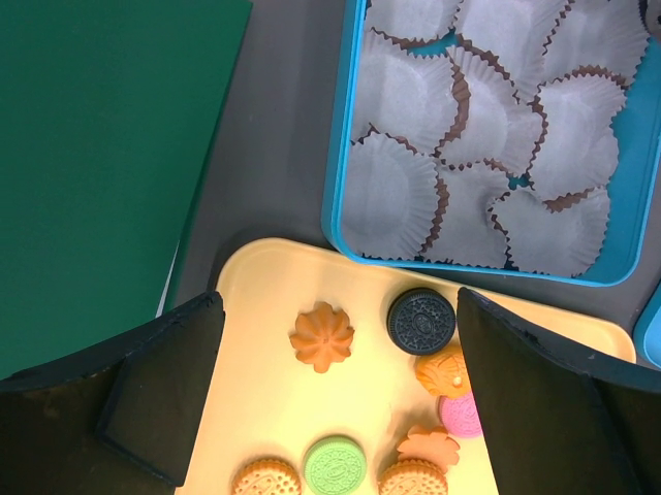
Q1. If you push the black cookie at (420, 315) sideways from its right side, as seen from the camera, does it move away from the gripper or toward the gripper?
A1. Toward the gripper

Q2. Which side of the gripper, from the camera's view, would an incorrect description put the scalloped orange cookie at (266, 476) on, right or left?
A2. Right

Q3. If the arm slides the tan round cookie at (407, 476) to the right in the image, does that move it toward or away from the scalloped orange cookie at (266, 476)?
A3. Away from

